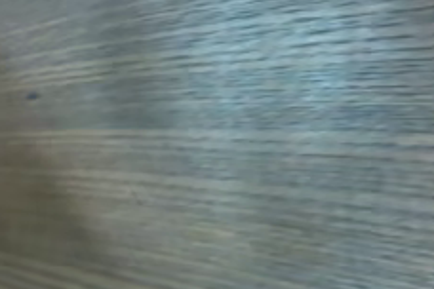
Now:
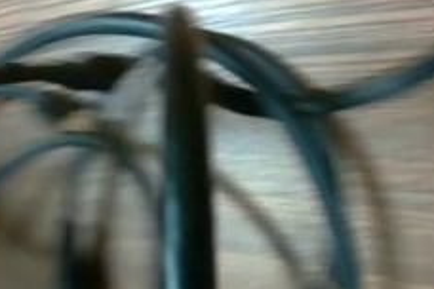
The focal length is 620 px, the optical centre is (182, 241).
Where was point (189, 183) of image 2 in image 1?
moved
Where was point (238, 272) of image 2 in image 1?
[73, 146]
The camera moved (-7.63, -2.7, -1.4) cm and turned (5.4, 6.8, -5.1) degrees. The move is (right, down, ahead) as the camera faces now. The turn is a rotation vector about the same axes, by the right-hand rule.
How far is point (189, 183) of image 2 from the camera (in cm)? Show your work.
Same point in image 1: it moved, so can't triangulate
Depth by eye ≈ 7.1 cm
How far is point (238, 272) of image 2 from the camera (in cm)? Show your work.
Same point in image 1: (73, 146)
Lens distortion: small
Corrected for the turn = (73, 146) rotated by (-5.4, -6.8, 5.1) degrees = (3, 191)
Shift in x = 3 − 238 = -235 px
Pixels from centre = 3 − 182 = -179 px
Depth = (focal length × move right − pixels from centre × move ahead) / shift = (620 × (-7.63) − (-179) × (-1.4)) / (-235) = (-4730.6 − 250.6) / (-235) = -4981.2 / (-235) = 21.2 cm
